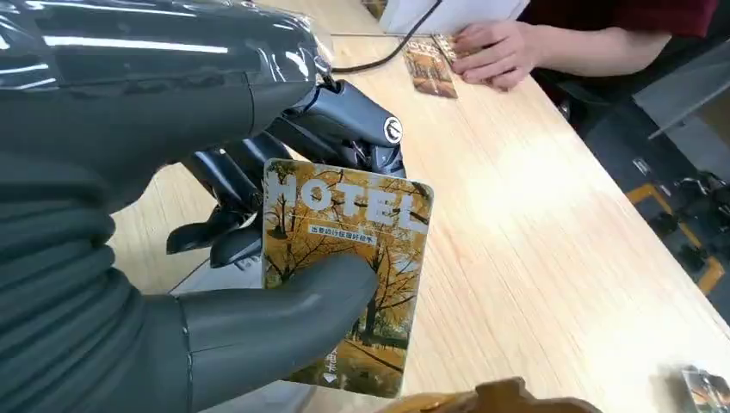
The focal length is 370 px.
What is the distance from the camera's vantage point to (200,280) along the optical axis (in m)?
0.213

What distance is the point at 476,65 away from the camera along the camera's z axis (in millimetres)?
436

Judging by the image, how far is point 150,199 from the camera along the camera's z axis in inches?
9.08

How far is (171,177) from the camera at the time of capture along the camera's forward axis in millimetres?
243

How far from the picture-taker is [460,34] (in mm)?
460

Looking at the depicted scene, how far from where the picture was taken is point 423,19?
0.414 metres

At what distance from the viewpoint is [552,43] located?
487 mm
